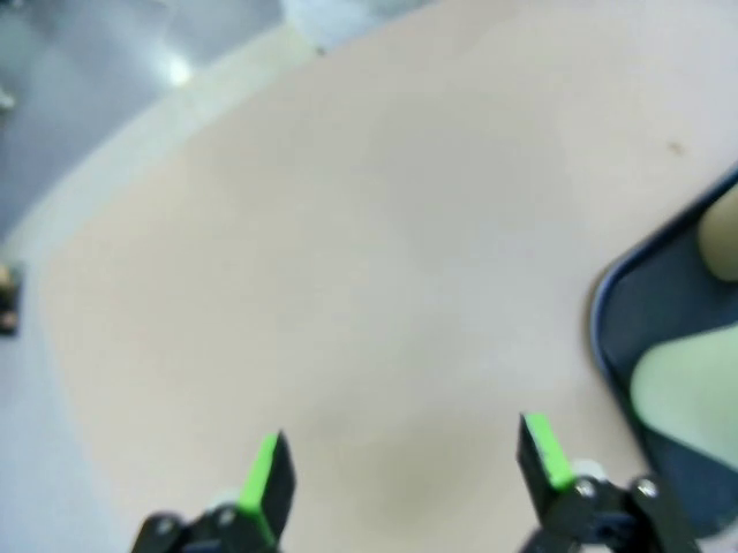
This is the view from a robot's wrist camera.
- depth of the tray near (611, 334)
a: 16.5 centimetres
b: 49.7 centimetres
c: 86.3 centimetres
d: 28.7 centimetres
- d
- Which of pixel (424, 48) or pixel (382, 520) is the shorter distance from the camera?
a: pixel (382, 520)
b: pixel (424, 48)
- a
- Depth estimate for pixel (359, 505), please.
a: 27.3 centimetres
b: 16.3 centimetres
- a
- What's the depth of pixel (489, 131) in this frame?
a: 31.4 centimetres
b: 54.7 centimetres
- a
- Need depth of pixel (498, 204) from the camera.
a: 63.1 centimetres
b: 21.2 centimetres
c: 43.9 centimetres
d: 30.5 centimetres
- d
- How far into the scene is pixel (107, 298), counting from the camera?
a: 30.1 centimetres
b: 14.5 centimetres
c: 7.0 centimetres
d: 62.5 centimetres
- a
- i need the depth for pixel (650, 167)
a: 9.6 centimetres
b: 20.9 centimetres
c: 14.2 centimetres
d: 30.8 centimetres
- d
